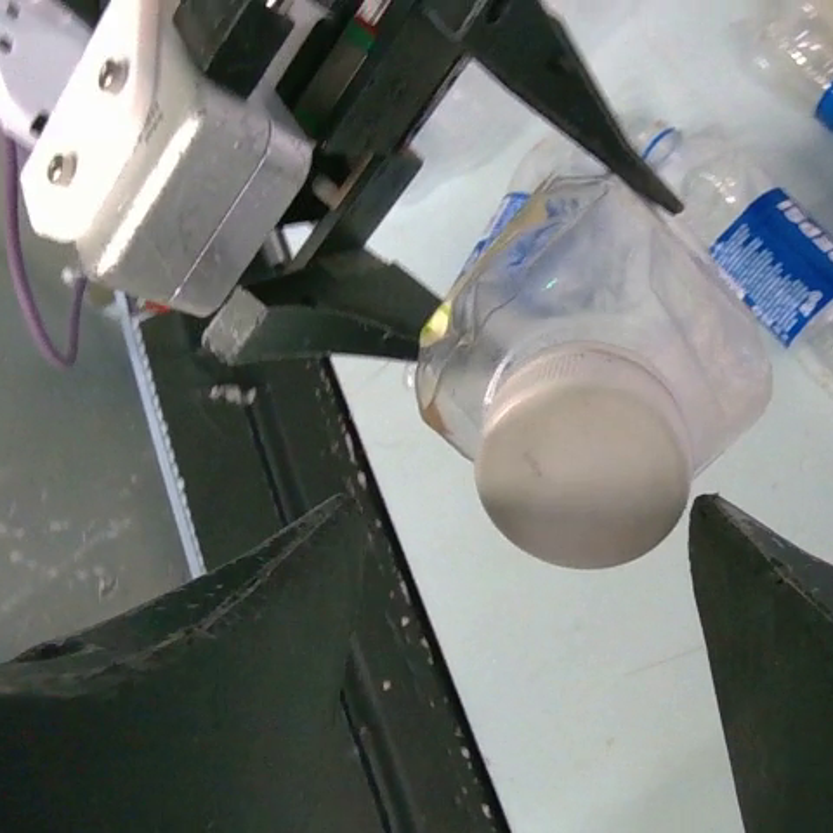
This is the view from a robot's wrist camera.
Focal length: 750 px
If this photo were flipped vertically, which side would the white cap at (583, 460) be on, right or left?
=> right
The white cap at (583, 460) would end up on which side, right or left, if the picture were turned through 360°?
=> right
